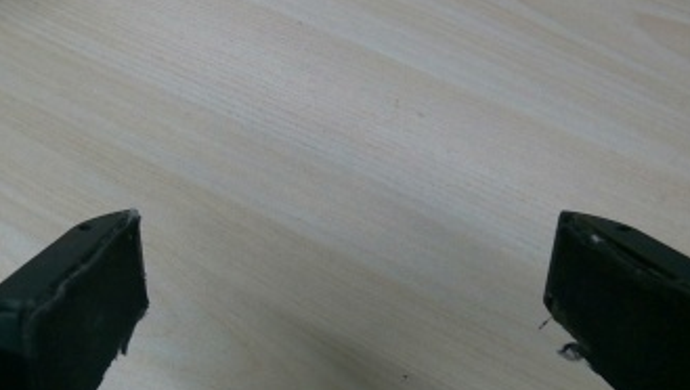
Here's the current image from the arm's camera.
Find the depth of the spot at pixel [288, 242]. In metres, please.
Around 0.160 metres
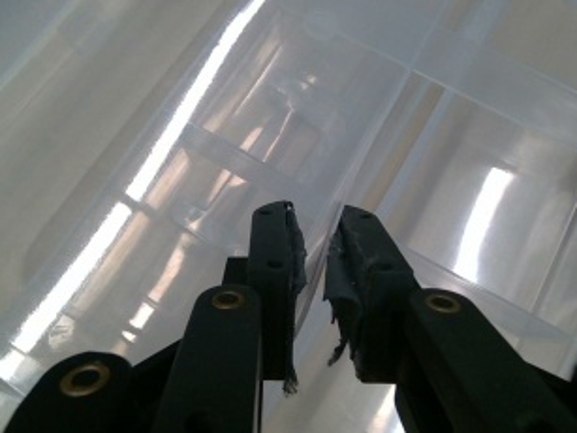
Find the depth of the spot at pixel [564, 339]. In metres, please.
Around 0.261 metres
